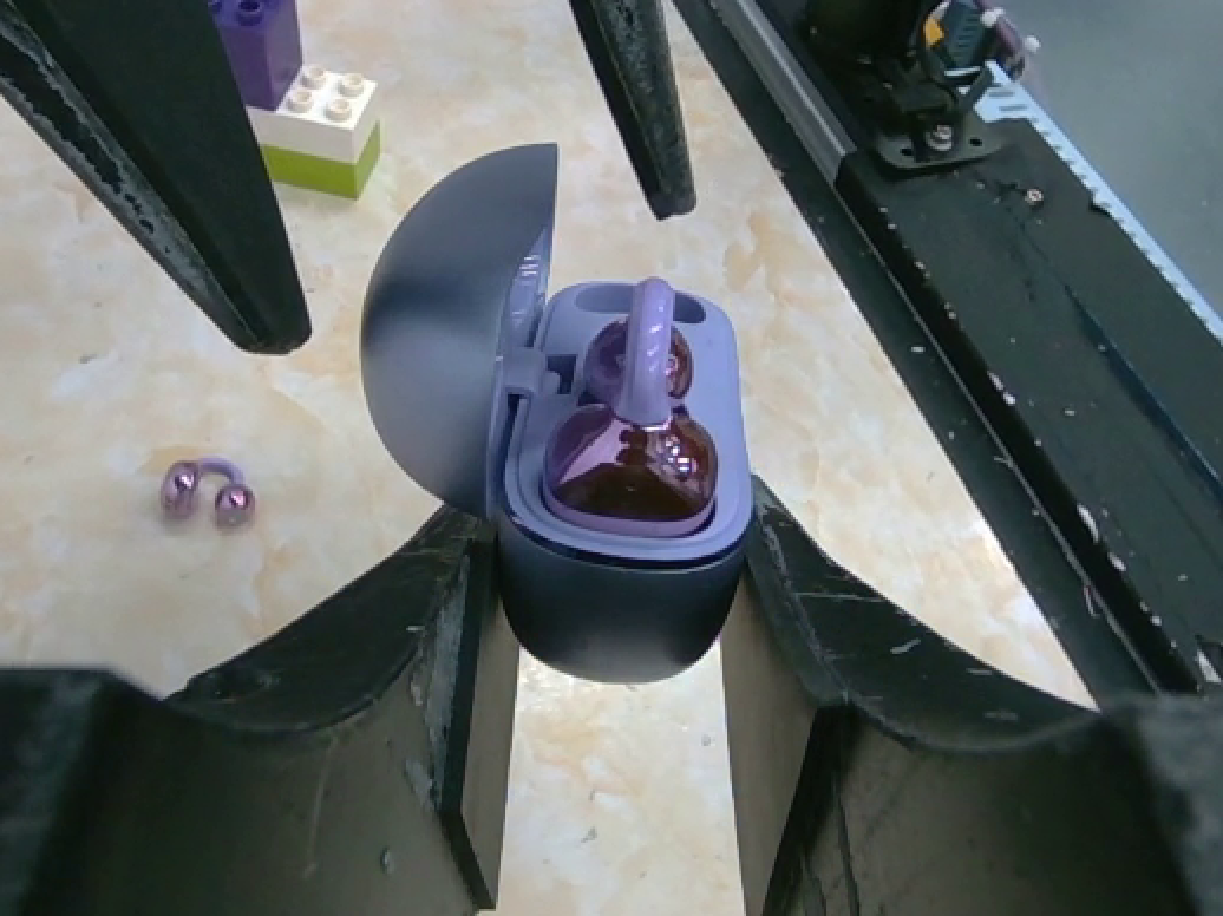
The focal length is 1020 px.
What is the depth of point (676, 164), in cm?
10.6
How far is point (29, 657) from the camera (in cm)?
30.3
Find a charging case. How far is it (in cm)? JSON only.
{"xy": [617, 598], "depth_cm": 10.2}
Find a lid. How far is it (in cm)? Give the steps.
Position in the image: (463, 263)
Edges: (369, 291), (534, 335)
Span in pixels = sqrt((534 - 369)^2 + (335 - 291)^2) = 171 px
Actual span: about 1.9 cm
Depth = focal length * actual span / span in pixels = 1020 * 1.9 / 171 = 11.3 cm
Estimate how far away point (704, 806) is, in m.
0.305
